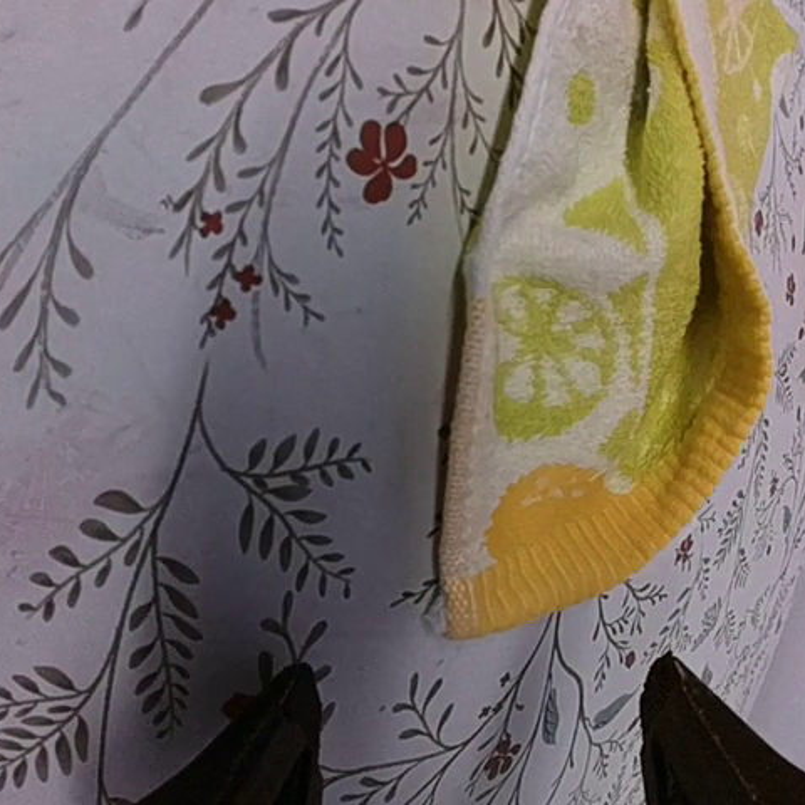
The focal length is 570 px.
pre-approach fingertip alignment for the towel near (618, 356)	Right by 31 mm, up by 42 mm.
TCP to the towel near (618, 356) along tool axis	56 mm.
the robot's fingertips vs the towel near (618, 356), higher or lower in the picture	Lower.
